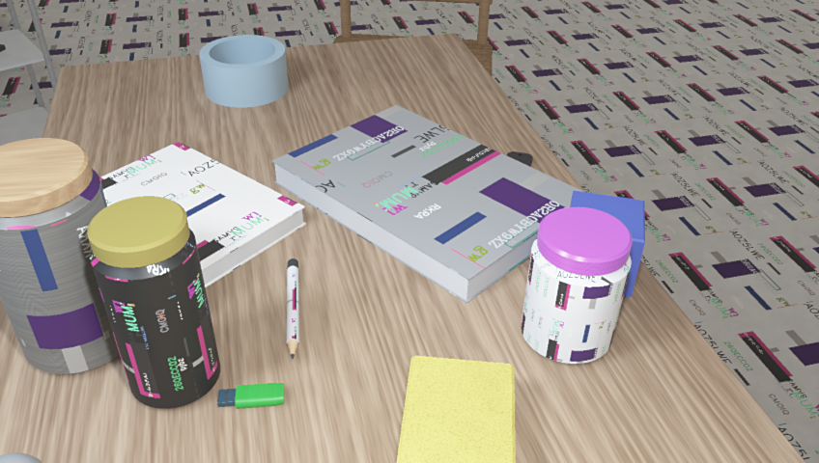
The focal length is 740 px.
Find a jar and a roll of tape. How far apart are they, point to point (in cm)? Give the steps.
Jar: pixel (155, 299), depth ≈ 43.4 cm
Roll of tape: pixel (245, 77), depth ≈ 82.7 cm
Difference in the image plane ≈ 21.5 cm
Depth difference = 82.7 − 43.4 = 39.3 cm
Total distance = √(difference in the image plane² + depth difference²) = √(21.5² + 39.3²) = 44.8 cm
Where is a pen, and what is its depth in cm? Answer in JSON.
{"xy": [293, 306], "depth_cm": 56.5}
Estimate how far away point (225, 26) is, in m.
3.34
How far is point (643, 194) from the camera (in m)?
2.28
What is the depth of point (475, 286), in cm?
58.7
